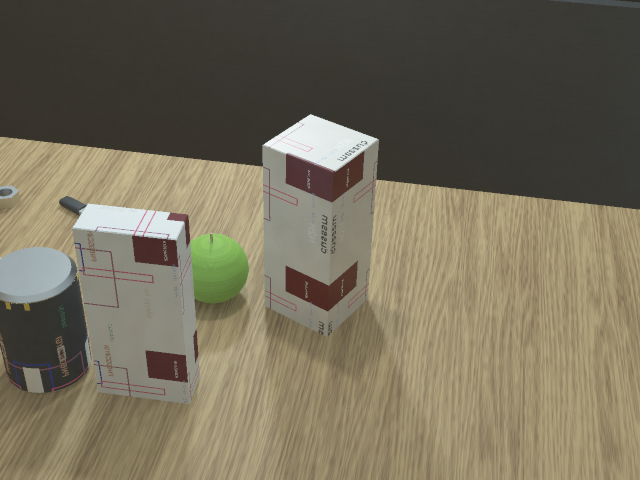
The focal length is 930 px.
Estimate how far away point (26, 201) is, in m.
1.052
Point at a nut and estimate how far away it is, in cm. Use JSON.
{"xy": [9, 197], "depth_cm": 103.3}
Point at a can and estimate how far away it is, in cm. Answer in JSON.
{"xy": [42, 320], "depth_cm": 76.1}
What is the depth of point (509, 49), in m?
1.234
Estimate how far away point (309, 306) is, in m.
0.873
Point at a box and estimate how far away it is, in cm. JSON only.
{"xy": [318, 221], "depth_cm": 81.0}
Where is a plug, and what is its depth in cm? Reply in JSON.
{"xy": [72, 205], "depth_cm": 103.2}
